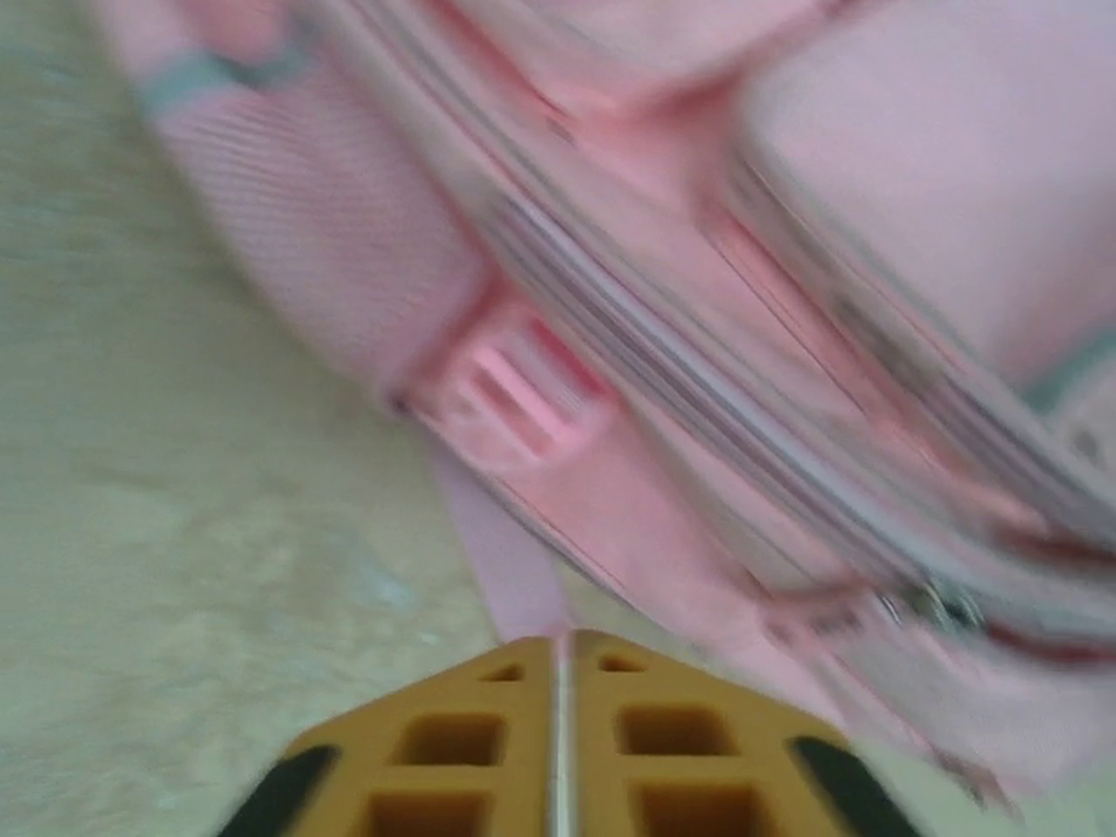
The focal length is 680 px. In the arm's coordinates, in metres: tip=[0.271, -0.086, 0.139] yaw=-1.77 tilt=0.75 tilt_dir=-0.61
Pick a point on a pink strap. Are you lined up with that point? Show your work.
Pink strap: pixel (506, 569)
Spot straight below the gripper: (412, 609)
Gap right in the picture ≈ 0.029 m
Gap up in the picture ≈ 0.013 m
Picture right, in the arm's axes = (cos(yaw), sin(yaw)) = (cos(-1.77), sin(-1.77)) = (-0.198, -0.980)
Picture up, in the arm's axes = (-sin(yaw), cos(yaw)) = (0.980, -0.198)
Move = gap right · picture right + gap up · picture up = 0.029 · (-0.198, -0.980) + 0.013 · (0.980, -0.198) = (0.007, -0.031) m
New position = tip + move = (0.271, -0.086) + (0.007, -0.031) = (0.278, -0.117) m
Length of the move = √(0.007² + (-0.031)²) = 0.032 m
Lined up (within 0.02 m)? 0.032 ≥ 0.02, so no
